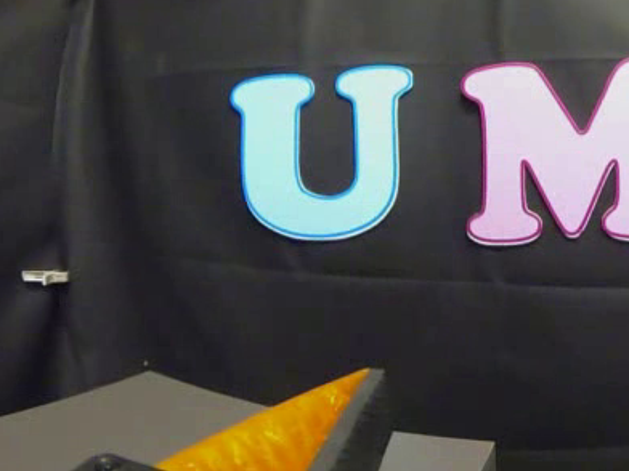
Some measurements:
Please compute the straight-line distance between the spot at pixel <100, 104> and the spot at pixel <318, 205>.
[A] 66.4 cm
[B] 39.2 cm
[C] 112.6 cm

[A] 66.4 cm

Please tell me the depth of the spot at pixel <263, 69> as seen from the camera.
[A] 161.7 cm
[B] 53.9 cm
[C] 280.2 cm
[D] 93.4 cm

[D] 93.4 cm

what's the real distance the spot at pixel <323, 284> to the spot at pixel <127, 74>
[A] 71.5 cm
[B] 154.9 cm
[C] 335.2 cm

[A] 71.5 cm

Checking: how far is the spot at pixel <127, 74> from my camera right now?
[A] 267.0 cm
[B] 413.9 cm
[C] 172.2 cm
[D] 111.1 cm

[D] 111.1 cm

